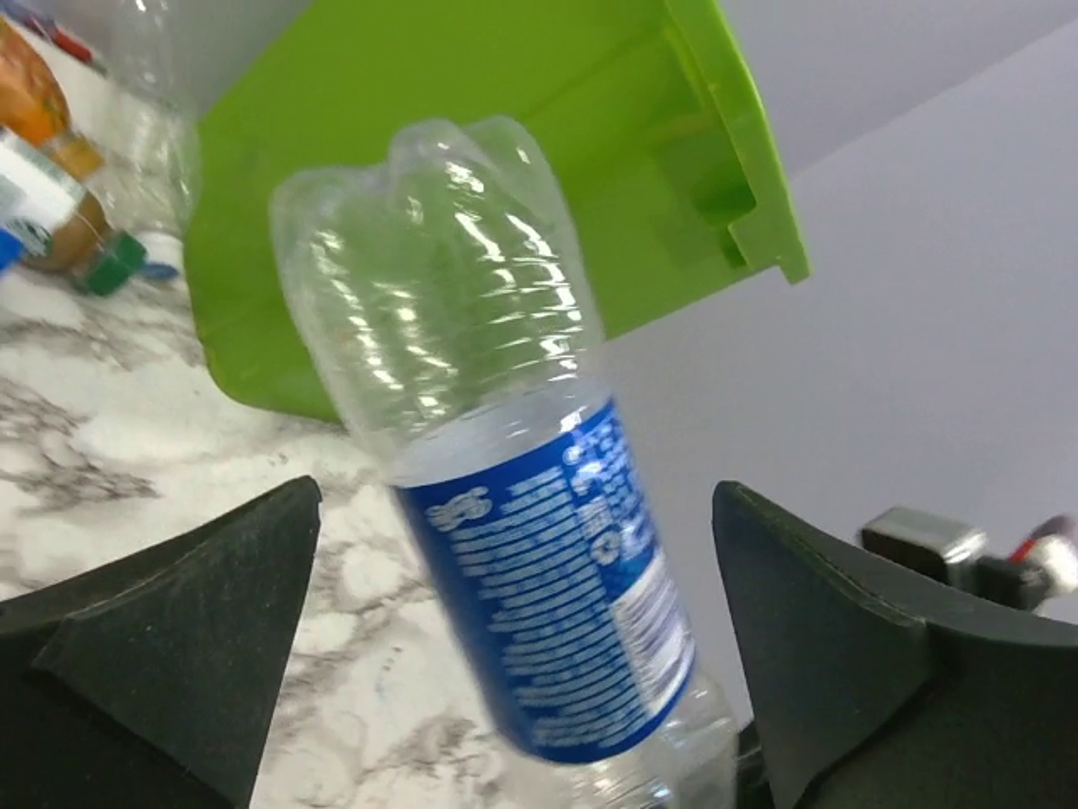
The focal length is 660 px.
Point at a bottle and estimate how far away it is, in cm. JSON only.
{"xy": [144, 133], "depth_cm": 47.9}
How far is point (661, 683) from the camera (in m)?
0.158
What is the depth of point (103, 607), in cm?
7.8
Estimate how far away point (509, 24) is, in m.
0.352
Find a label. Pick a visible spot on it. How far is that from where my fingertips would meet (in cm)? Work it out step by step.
Where the fingertips would meet: pixel (514, 496), depth ≈ 14.9 cm
Label: pixel (541, 543), depth ≈ 14.0 cm
Forward = object depth − fingertip depth = 14.0 − 14.9 = -0.9 cm
Right of the fingertips ≈ 0.6 cm
Down from the fingertips ≈ 0.9 cm
Straight-line distance = √(forward² + right² + down²) = √((-0.9)² + 0.6² + 0.9²) = 1.4 cm
